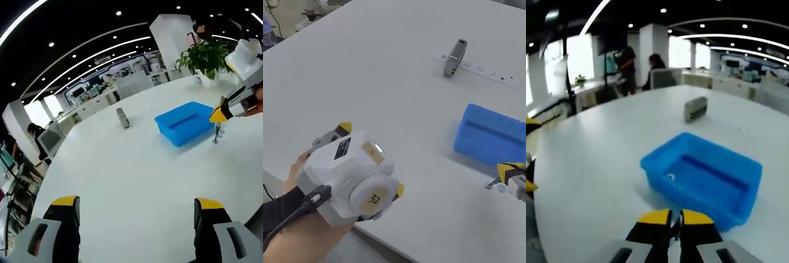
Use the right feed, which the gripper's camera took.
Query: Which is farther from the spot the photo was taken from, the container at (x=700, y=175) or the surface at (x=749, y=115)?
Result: surface at (x=749, y=115)
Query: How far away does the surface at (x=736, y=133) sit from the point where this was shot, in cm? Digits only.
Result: 35.3
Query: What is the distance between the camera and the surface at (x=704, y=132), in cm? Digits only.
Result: 36.6
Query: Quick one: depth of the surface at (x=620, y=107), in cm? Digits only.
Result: 62.6
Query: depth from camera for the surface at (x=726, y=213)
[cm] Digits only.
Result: 10.8
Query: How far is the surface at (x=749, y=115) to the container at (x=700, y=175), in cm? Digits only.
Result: 46.3
